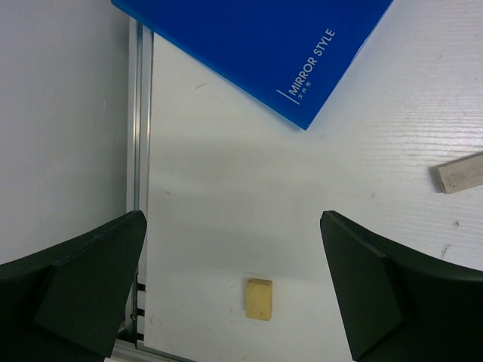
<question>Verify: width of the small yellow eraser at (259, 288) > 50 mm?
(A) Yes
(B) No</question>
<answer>B</answer>
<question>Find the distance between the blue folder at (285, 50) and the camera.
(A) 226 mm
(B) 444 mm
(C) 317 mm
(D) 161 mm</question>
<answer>A</answer>
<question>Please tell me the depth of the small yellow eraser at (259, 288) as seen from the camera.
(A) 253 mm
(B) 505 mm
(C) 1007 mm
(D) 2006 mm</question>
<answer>A</answer>
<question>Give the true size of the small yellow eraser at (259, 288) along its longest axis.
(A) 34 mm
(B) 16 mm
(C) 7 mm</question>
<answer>A</answer>
